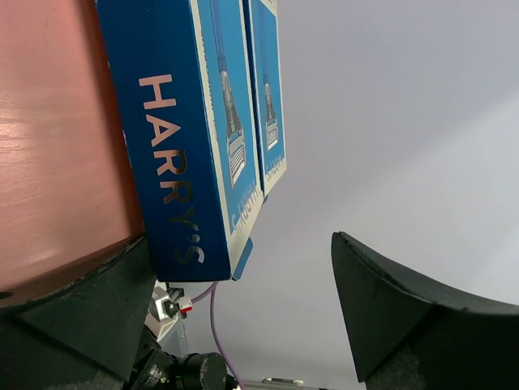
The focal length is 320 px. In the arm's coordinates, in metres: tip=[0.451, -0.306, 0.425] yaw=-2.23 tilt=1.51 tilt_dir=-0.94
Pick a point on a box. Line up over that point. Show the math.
Box: at (179, 60)
Going straight down, the gripper lands at: (240, 235)
Gap right in the picture ≈ -0.066 m
Gap up in the picture ≈ 0.044 m
Picture right, in the arm's axes = (cos(yaw), sin(yaw)) = (cos(-2.23), sin(-2.23)) = (-0.612, -0.790)
Picture up, in the arm's axes = (-sin(yaw), cos(yaw)) = (0.790, -0.612)
Move = gap right × picture right + gap up × picture up = -0.066 × (-0.612, -0.790) + 0.044 × (0.790, -0.612) = (0.075, 0.025) m
Goal = tip + move = (0.451, -0.306) + (0.075, 0.025) = (0.526, -0.281) m
Length of the move = √(0.075² + 0.025²) = 0.079 m
Lined up to begin with (within 0.02 m)? 0.079 ≥ 0.02, so no
